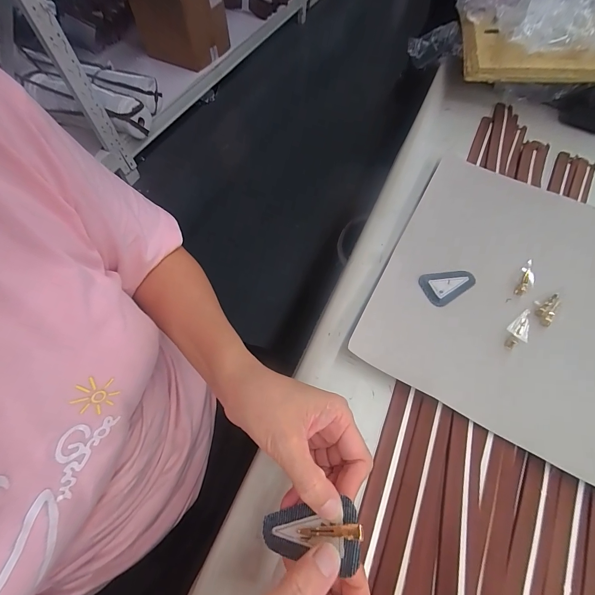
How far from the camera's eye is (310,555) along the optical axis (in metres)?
0.183

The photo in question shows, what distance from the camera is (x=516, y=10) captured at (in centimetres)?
54.0

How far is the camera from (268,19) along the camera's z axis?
2.020m

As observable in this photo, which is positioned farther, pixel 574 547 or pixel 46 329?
pixel 574 547

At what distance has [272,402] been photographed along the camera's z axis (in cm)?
22.0

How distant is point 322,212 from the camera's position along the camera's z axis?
4.901 ft

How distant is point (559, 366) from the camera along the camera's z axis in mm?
330

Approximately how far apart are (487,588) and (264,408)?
0.752ft

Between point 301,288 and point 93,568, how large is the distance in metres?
1.530

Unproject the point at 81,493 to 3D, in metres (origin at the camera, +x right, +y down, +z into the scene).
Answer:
(-0.163, 0.148, 0.234)

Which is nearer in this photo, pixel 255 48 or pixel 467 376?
pixel 467 376

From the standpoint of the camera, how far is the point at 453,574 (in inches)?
9.59

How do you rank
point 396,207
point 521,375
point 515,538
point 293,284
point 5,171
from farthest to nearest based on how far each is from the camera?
point 293,284 > point 396,207 > point 521,375 > point 515,538 > point 5,171

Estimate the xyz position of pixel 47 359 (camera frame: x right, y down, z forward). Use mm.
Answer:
(-159, 39, 197)

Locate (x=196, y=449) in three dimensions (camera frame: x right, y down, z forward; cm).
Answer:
(-12.5, 18.9, 38.5)

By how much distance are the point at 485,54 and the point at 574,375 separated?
0.561m

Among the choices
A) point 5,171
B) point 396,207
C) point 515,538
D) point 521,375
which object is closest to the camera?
point 5,171

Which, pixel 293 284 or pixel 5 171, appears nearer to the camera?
pixel 5 171

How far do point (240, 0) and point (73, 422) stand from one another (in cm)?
271.8

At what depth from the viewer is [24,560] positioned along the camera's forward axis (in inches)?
7.49

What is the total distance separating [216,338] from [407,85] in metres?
0.974

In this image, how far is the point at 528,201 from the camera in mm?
445

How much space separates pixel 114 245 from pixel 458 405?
13.81 inches
